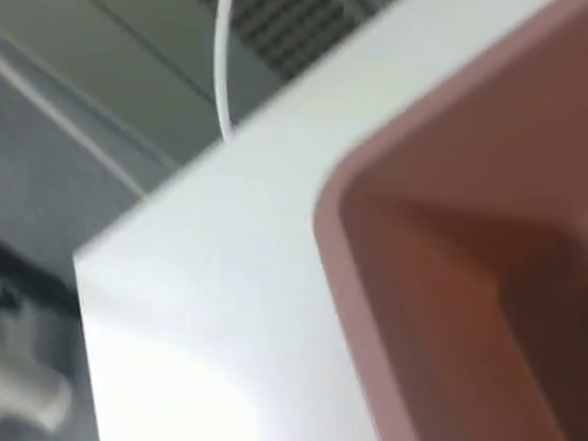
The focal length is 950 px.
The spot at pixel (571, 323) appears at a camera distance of 38.2cm.
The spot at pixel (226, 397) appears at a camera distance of 48.3cm.
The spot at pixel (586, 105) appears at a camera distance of 36.9cm.
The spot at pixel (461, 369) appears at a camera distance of 35.3cm.
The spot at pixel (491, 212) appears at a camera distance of 39.6cm.
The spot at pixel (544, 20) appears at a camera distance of 34.8cm.
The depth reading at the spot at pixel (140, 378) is 53.1cm.
